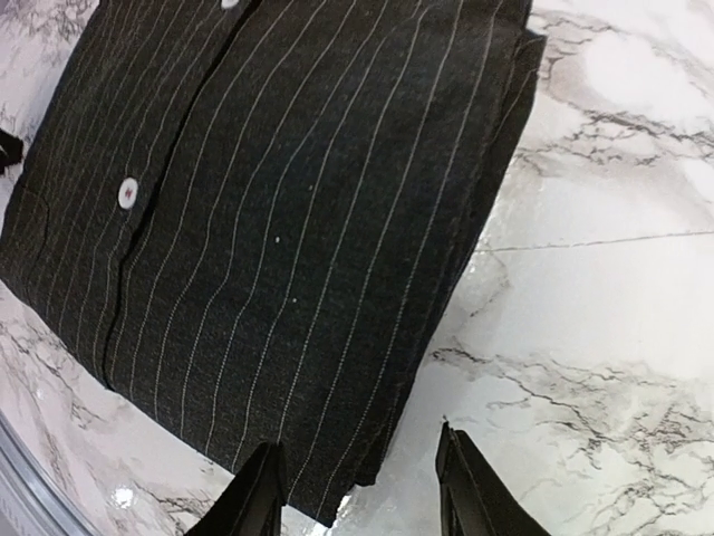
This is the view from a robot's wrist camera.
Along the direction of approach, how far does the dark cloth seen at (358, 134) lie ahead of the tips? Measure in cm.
6.6 cm
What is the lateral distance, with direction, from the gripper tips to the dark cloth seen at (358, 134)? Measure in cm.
right by 0.3 cm
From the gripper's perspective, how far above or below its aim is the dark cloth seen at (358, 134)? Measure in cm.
up by 7.3 cm
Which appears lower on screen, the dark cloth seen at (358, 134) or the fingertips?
the fingertips
